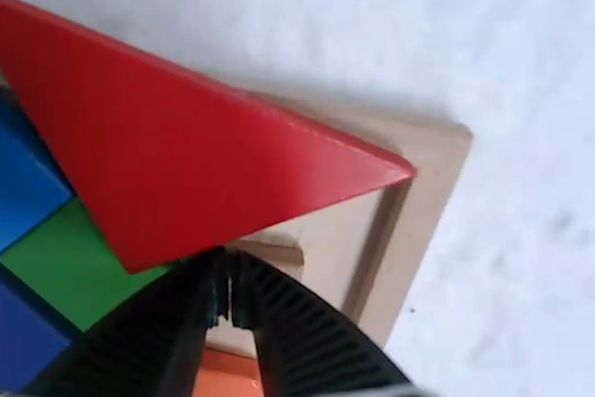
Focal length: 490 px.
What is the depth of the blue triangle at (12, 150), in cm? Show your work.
True size ≈ 3.3 cm
Endpoints: (0, 89), (28, 231)
Size in pixels = √((28 - 0)² + (231 - 89)²) = 145 px
Distance = focal length · true size / size in pixels = 490 · 3.3 / 145 = 11.2 cm
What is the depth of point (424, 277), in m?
0.130
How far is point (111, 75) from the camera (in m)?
0.096
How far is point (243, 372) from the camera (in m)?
0.142
